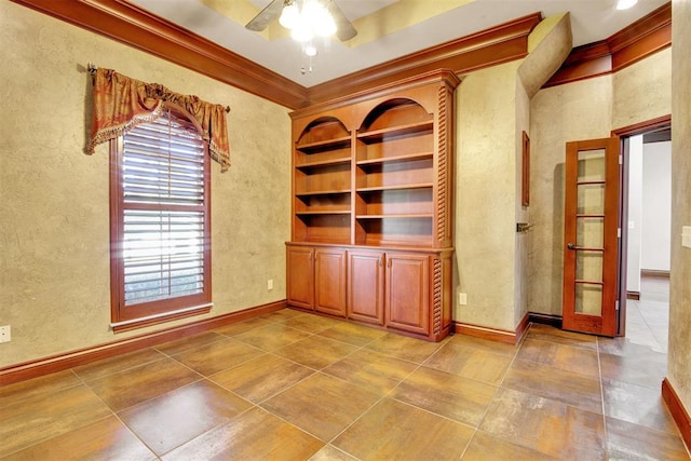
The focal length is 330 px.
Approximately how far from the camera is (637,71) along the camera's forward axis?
3.24 meters

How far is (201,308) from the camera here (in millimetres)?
3486

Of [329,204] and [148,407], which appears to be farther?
[329,204]

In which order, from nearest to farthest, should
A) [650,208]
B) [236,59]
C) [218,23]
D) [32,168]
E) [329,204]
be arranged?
[32,168]
[218,23]
[236,59]
[329,204]
[650,208]

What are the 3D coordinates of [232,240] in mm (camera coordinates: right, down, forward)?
(-1279, 110, 3783)

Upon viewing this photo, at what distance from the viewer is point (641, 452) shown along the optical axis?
5.55 ft

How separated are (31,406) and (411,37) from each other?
416cm

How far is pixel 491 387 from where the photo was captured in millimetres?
2361

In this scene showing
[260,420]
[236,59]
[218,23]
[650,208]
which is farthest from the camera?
[650,208]

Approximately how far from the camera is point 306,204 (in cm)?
468

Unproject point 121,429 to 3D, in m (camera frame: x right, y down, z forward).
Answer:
(-1.26, 1.11, 1.87)

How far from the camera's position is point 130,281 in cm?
294

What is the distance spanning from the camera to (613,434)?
6.04 feet

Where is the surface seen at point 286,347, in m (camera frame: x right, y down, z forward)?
(-0.55, 1.09, 3.12)

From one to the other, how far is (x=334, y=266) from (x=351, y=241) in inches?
14.9

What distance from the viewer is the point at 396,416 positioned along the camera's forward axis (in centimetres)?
201

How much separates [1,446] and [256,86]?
369 centimetres

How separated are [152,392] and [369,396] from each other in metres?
1.48

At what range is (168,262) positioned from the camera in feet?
10.5

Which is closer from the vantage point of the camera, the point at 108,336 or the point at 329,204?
the point at 108,336

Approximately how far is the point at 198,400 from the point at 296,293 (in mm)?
2252

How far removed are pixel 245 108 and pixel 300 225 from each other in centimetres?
161
